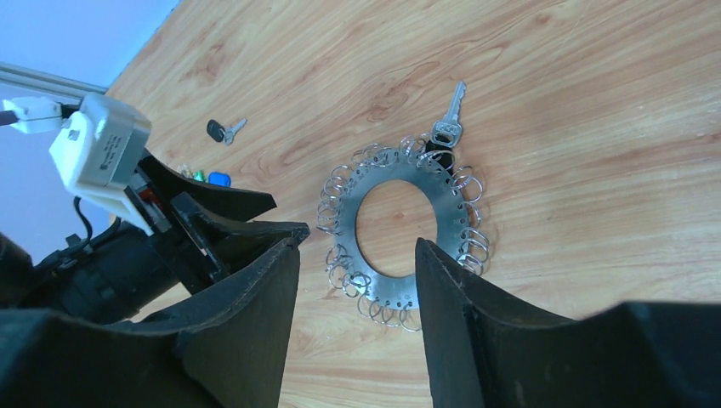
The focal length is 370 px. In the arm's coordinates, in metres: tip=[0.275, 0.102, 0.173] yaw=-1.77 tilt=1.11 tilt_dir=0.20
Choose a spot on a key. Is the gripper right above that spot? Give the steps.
Key: pixel (446, 131)
Spot straight below the gripper: (481, 240)
Gap right in the image ≈ -0.024 m
Gap up in the image ≈ 0.088 m
Image right, in the arm's axes = (cos(yaw), sin(yaw)) = (cos(-1.77), sin(-1.77)) = (-0.198, -0.980)
Image up, in the arm's axes = (-sin(yaw), cos(yaw)) = (0.980, -0.198)
Move = gap right × image right + gap up × image up = -0.024 × (-0.198, -0.980) + 0.088 × (0.980, -0.198) = (0.091, 0.006) m
Target = tip + move = (0.275, 0.102) + (0.091, 0.006) = (0.366, 0.108) m
Length of the move = √(0.091² + 0.006²) = 0.091 m
Lined up (within 0.02 m)? 0.091 ≥ 0.02, so no
